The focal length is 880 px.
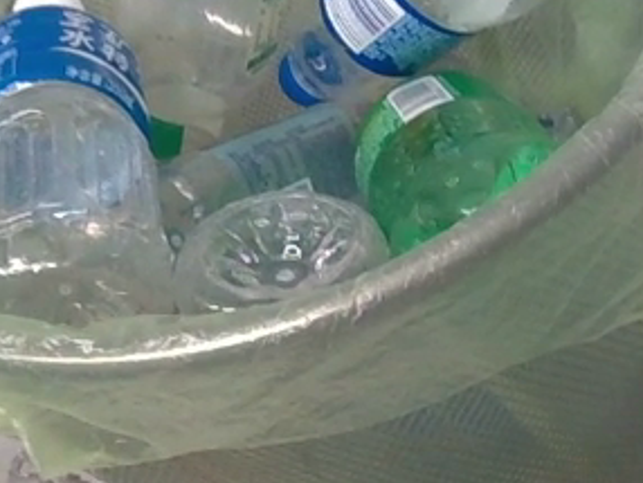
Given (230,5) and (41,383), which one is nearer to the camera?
(41,383)

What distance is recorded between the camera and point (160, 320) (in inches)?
7.27

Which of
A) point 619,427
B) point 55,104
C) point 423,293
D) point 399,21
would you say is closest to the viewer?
point 423,293

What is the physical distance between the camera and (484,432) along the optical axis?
0.229 meters

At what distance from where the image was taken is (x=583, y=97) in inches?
13.12

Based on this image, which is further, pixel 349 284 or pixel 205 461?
pixel 205 461

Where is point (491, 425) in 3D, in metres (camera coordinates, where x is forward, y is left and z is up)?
(0.229, -0.042, -0.047)

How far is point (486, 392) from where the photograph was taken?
220mm

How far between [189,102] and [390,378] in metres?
0.216

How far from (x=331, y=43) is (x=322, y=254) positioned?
13.5 cm

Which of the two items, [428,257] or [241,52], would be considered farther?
[241,52]

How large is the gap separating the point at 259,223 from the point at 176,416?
3.02 inches

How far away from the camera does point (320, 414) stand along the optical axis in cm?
19.7

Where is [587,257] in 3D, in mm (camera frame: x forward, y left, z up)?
(198, -57, -3)

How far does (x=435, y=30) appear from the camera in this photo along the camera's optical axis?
31.1 cm

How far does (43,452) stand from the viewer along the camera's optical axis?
22.8 cm

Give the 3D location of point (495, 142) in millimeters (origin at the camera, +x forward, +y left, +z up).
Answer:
(267, -50, 29)

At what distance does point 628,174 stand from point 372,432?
8.0 cm

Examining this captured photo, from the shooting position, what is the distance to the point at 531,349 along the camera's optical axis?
8.41 inches

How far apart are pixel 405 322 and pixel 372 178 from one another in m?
0.120

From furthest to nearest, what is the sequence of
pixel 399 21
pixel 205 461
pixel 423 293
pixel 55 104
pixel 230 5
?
pixel 230 5
pixel 399 21
pixel 55 104
pixel 205 461
pixel 423 293

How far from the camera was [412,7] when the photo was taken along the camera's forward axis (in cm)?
30.5

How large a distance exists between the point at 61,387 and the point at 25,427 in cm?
4.1
